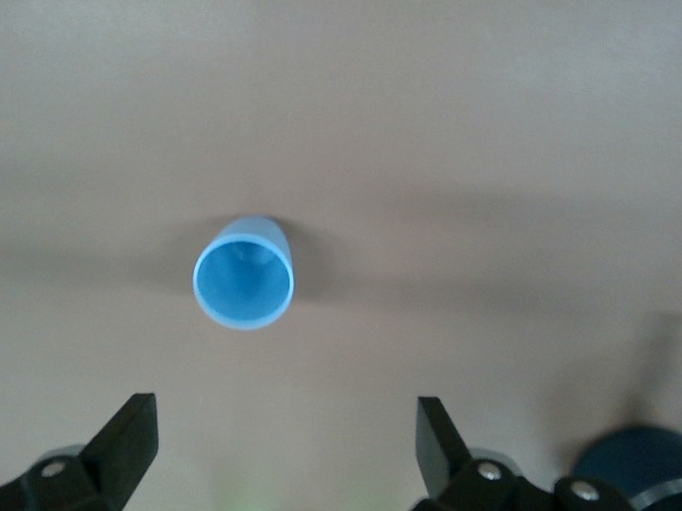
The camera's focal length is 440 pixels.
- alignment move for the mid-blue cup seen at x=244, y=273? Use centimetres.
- Roughly 5.9 centimeters to the left and 0.3 centimeters up.
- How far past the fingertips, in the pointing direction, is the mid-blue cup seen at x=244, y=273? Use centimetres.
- It's 26.5 centimeters.
